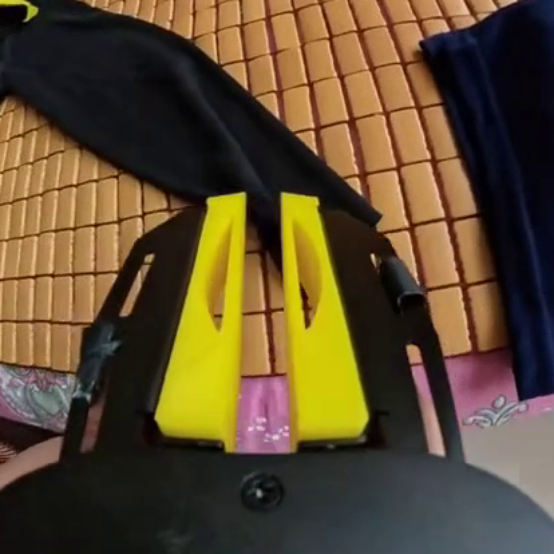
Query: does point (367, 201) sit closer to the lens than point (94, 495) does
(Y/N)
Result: N
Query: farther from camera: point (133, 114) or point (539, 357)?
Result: point (133, 114)
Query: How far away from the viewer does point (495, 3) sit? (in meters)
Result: 0.202 m
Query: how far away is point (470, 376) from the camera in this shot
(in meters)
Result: 0.193 m
